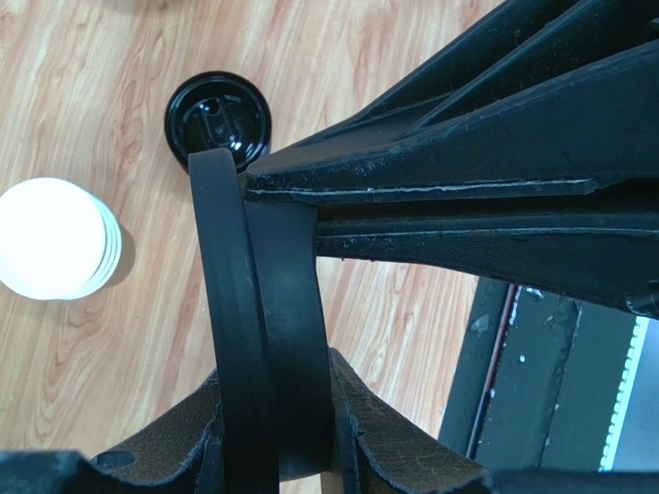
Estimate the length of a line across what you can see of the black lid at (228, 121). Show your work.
Real size ≈ 8.8 cm
Opposite edges: (164, 118), (270, 123)
Size in pixels = √((270 − 164)² + (123 − 118)²) = 106 px
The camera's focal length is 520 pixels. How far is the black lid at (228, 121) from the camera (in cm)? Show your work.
Distance = focal length × real size / size in pixels = 520 × 8.8 / 106 = 43.2 cm
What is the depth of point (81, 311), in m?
0.509
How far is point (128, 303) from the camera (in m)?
0.509
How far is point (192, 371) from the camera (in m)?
0.507
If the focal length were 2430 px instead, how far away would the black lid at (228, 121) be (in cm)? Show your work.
Distance = focal length × real size / size in pixels = 2430 × 8.8 / 106 = 201.7 cm
